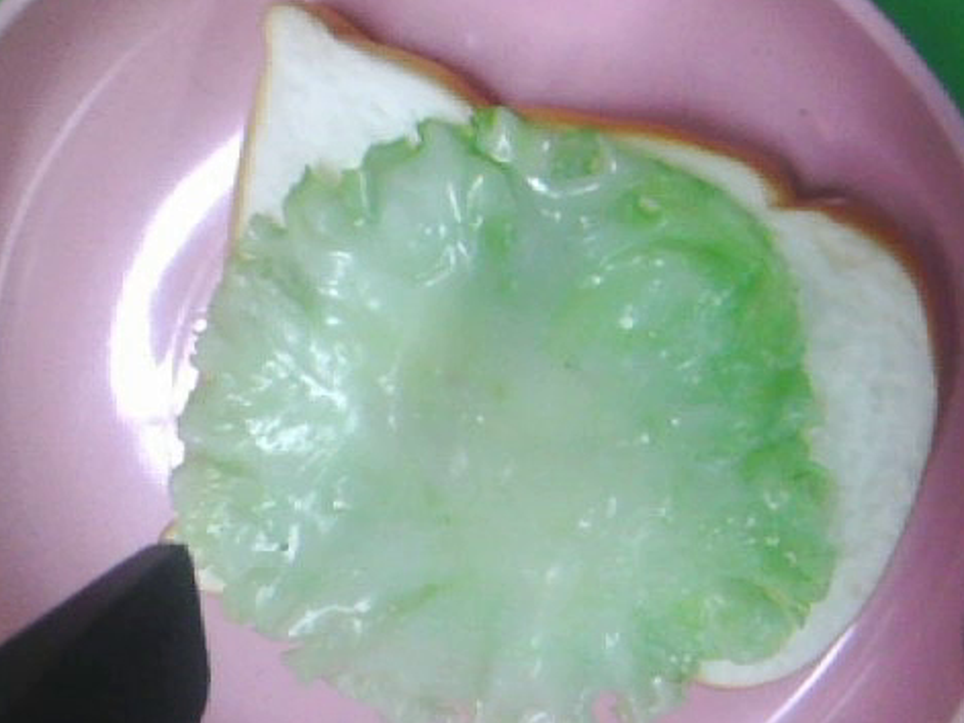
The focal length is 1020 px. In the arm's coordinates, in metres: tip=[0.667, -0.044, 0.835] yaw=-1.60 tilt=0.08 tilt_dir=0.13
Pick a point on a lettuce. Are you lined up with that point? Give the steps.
Lettuce: at (506, 451)
Going straight down, the gripper lands at: (565, 419)
Gap right in the image ~ -0.010 m
Gap up in the image ~ -0.006 m
Image right, in the arm's axes = (cos(yaw), sin(yaw)) = (cos(-1.60), sin(-1.60)) = (-0.029, -1.000)
Image up, in the arm's axes = (-sin(yaw), cos(yaw)) = (1.000, -0.029)
Move = gap right * image right + gap up * image up = -0.010 * (-0.029, -1.000) + (-0.006) * (1.000, -0.029) = (-0.006, 0.010) m
Goal = tip + move = (0.667, -0.044) + (-0.006, 0.010) = (0.661, -0.034) m
Length of the move = sqrt((-0.006)**2 + 0.010**2) = 0.012 m
Lined up (within 0.02 m)? 0.012 < 0.02, so yes
